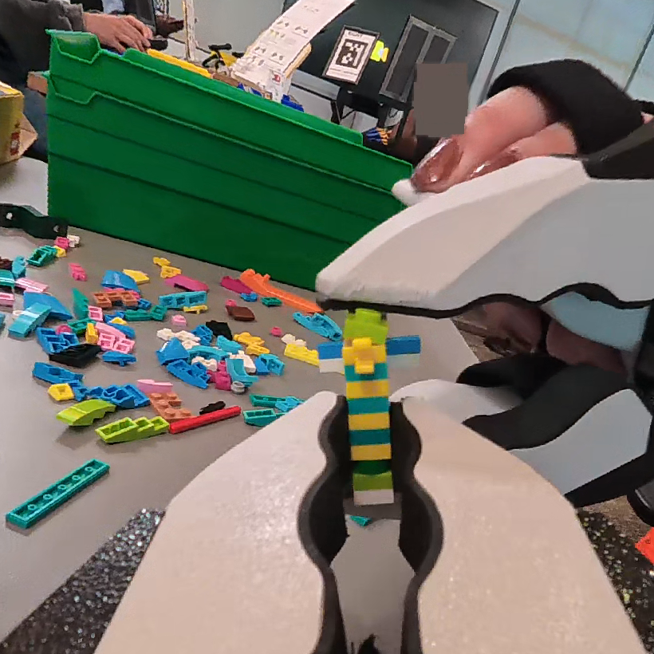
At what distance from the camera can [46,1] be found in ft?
7.25

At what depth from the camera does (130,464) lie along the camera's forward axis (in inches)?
10.62

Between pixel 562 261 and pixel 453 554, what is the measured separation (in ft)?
0.24

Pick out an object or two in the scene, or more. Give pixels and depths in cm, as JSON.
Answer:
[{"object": "green bin", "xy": [202, 182], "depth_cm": 55.0}]

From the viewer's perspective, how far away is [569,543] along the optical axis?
83mm

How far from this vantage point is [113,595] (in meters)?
0.08

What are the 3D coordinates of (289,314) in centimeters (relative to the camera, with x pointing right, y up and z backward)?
(-2.6, 0.3, -51.9)

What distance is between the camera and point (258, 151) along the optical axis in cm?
54.2

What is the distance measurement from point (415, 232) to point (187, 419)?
0.695ft

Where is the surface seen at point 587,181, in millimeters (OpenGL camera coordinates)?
(51, 26, -129)

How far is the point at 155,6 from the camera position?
216.8 centimetres

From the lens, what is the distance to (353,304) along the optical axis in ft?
0.41

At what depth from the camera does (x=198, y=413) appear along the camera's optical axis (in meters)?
0.33
